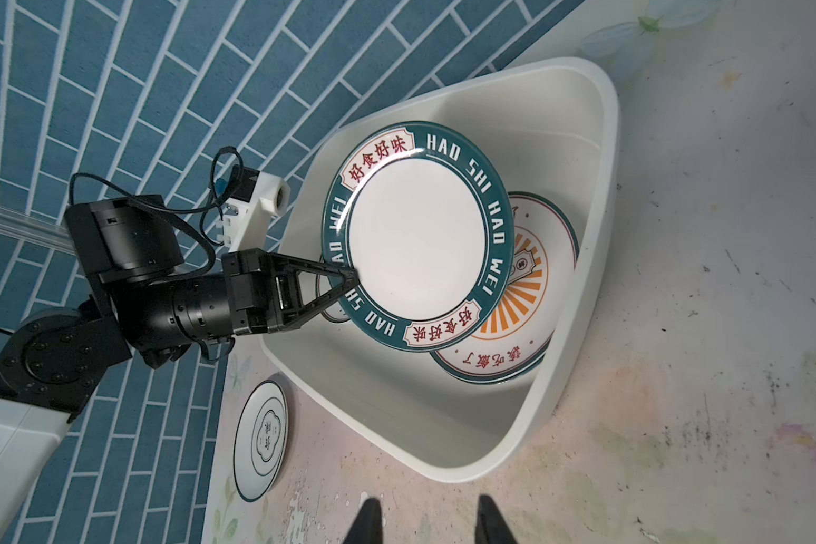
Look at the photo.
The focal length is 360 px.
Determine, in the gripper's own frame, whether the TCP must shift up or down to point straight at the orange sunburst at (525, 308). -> down
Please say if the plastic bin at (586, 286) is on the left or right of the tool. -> right
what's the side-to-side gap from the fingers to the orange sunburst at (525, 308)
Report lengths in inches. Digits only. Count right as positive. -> +3.9
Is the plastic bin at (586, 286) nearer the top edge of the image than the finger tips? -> yes
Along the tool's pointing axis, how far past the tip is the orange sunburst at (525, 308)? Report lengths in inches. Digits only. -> 9.2
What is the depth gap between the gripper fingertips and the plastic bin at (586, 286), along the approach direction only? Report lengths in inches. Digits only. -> 5.8
